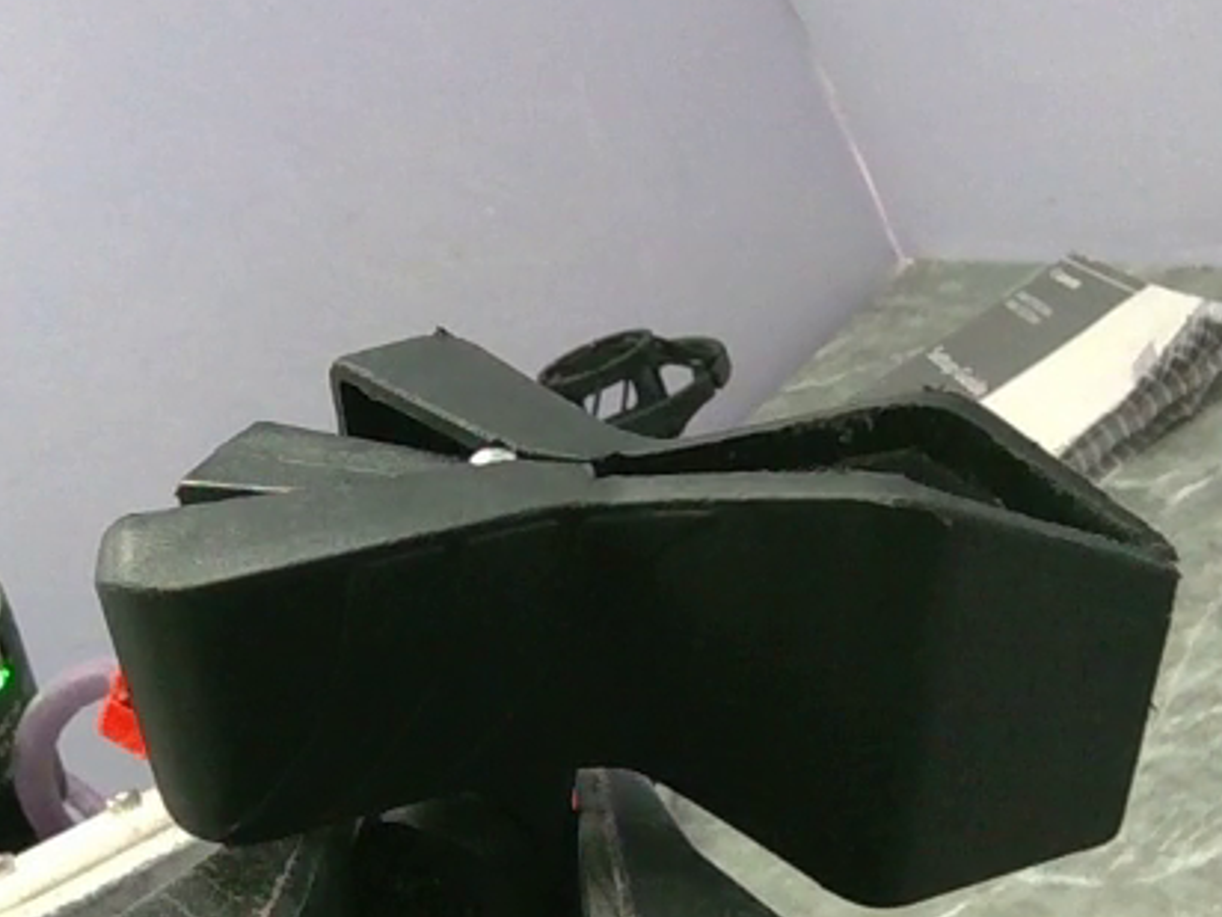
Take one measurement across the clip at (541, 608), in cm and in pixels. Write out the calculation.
Real span ≈ 8.8 cm
Edge pixels: (96, 564), (1159, 669)
Span in pixels = √((1159 − 96)² + (669 − 564)²) = 1068 px
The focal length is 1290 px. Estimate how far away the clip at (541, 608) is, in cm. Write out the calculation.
Depth = focal length × real span / span in pixels = 1290 × 8.8 / 1068 = 10.6 cm
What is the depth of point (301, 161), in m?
0.702
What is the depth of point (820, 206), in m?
0.855
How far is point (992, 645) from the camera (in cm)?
10.0
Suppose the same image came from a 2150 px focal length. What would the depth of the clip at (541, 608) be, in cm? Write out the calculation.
Depth = focal length × real span / span in pixels = 2150 × 8.8 / 1068 = 17.7 cm
